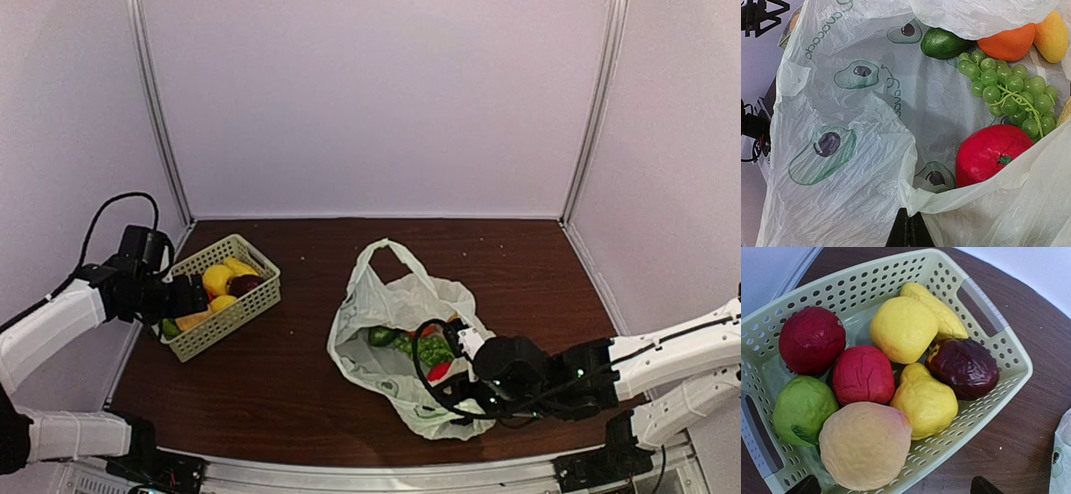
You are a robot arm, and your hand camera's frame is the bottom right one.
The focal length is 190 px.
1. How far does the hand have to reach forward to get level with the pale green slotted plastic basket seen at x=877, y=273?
Looks like 7.0 inches.
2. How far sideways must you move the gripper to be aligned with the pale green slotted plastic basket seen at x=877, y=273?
From here, 0.9 inches to the left.
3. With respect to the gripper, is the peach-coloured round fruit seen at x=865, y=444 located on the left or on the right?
The peach-coloured round fruit seen at x=865, y=444? left.
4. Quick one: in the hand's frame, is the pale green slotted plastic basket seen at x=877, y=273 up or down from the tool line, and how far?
Approximately 5.1 inches up.
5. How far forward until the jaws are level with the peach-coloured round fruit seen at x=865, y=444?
Roughly 1.5 inches ahead of the tips.
